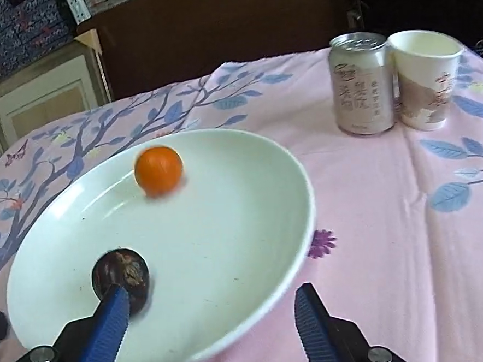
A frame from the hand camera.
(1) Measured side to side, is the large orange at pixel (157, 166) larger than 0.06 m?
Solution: No
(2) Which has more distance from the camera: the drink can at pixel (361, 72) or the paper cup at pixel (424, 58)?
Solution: drink can
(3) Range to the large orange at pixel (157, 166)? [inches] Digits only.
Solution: 11.8
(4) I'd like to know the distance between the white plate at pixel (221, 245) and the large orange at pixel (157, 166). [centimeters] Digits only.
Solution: 9.8
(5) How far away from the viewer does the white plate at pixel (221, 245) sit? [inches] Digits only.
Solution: 10.0
